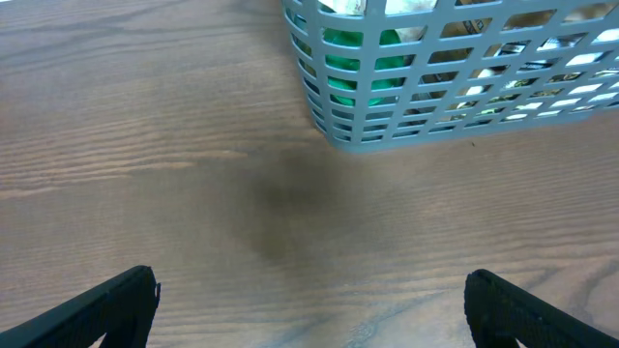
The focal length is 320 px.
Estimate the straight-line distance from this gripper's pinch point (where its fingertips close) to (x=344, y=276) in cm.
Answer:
22.2

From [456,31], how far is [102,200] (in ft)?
1.231

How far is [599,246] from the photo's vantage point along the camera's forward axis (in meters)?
0.307

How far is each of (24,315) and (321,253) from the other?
0.960 ft

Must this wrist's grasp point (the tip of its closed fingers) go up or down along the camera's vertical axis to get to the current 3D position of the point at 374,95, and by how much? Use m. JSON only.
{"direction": "up", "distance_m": 0.092}

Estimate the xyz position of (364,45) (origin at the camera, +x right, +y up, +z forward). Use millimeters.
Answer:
(30, 73, 179)

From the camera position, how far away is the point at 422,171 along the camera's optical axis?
0.346 metres

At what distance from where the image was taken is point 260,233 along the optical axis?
0.325 metres

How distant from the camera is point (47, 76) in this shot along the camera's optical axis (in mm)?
425

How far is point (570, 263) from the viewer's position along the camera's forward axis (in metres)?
0.301

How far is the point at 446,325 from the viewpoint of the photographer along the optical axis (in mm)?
284

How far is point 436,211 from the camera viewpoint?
32.8cm

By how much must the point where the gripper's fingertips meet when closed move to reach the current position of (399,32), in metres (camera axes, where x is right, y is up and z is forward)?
(0.052, 0.115, 0.083)

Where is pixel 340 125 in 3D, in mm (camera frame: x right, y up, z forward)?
(27, 46, 292)

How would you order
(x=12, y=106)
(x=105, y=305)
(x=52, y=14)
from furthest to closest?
(x=52, y=14)
(x=12, y=106)
(x=105, y=305)

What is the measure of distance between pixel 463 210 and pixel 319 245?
0.155 metres

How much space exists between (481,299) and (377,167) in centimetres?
26.8

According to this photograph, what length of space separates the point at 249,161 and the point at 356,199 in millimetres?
128

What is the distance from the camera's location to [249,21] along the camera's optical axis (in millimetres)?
452

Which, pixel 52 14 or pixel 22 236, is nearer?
pixel 22 236

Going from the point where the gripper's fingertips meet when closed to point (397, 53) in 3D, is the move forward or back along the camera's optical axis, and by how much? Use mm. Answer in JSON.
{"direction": "forward", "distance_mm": 91}

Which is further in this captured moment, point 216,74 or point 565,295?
point 216,74

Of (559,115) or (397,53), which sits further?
(559,115)

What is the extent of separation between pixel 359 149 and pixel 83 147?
1.080 ft

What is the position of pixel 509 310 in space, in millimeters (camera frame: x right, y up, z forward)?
(47, -33, 74)

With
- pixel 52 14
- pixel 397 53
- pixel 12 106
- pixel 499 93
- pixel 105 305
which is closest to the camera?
pixel 105 305

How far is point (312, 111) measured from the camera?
29.6 centimetres
